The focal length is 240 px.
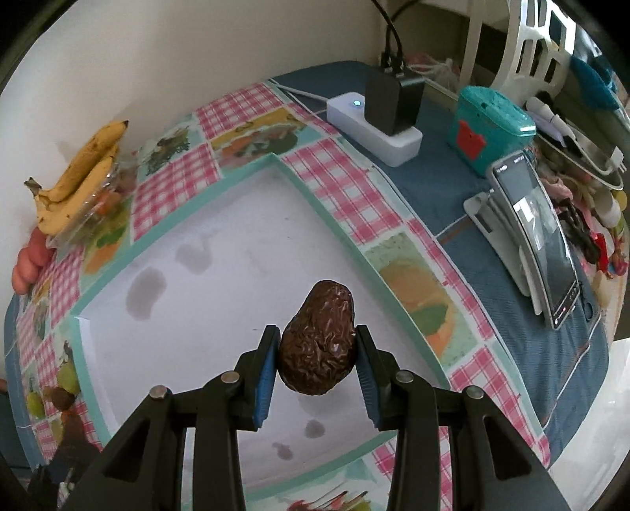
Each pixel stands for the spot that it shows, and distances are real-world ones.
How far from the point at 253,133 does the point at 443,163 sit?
21.8cm

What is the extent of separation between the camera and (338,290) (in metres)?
0.110

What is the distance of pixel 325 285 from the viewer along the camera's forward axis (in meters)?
0.114

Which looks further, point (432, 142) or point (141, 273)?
point (432, 142)

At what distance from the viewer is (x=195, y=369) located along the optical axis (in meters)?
0.158

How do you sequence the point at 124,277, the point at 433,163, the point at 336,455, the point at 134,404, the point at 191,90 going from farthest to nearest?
the point at 191,90
the point at 433,163
the point at 124,277
the point at 134,404
the point at 336,455

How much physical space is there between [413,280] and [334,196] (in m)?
0.095

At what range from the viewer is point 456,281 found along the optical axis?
16.6 centimetres

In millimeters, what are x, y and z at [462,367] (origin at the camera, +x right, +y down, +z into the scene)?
(108, 71, 142)

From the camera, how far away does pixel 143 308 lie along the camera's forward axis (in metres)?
0.179

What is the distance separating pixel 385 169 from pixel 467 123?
0.107m

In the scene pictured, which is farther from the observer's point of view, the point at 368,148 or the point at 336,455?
the point at 368,148

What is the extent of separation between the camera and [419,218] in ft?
0.613

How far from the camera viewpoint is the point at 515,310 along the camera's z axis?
14.8cm

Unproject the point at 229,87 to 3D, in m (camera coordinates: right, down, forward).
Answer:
(-0.142, -0.306, 0.300)

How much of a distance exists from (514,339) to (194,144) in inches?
16.36

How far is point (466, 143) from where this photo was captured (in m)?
0.192

